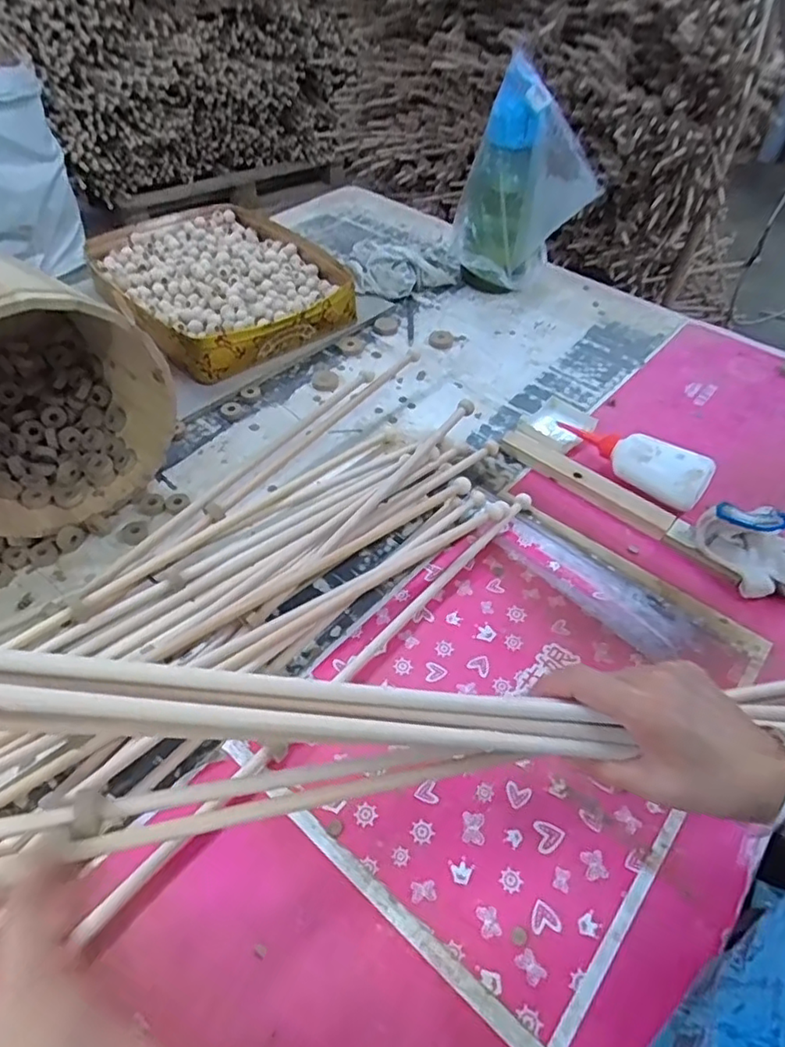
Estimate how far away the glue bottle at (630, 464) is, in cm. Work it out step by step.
Edges: (556, 423), (712, 479)
Real span ≈ 19.0 cm
Span in pixels = √((712 - 556)² + (479 - 423)²) = 166 px
Focal length ≈ 610 px
Distance from the camera = focal length · real span / span in pixels = 610 · 19.0 / 166 = 69.8 cm
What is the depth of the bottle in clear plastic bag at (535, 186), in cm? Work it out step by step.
Edges: (538, 74), (467, 282)
Real span ≈ 32.7 cm
Span in pixels = √((538 - 467)² + (282 - 74)²) = 220 px
Distance from the camera = focal length · real span / span in pixels = 610 · 32.7 / 220 = 90.7 cm
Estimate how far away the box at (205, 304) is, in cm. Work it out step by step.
Edges: (87, 246), (356, 316)
Real span ≈ 42.1 cm
Span in pixels = √((356 - 87)² + (316 - 246)²) = 278 px
Distance from the camera = focal length · real span / span in pixels = 610 · 42.1 / 278 = 92.4 cm
